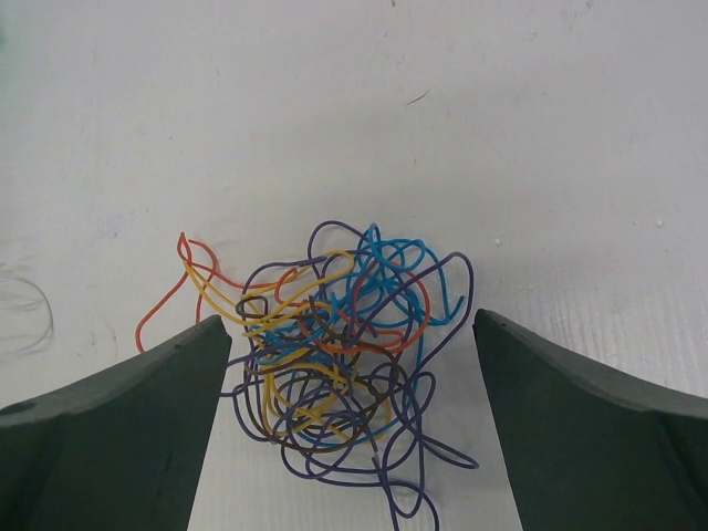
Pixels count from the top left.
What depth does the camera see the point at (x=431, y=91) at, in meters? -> 0.234 m
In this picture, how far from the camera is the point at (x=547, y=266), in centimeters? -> 20.4 cm
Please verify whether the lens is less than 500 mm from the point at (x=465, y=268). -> yes
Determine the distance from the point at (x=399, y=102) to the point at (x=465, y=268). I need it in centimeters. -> 10.0 cm
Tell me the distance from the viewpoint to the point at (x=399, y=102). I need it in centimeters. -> 23.8 cm
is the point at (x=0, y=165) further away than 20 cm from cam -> yes
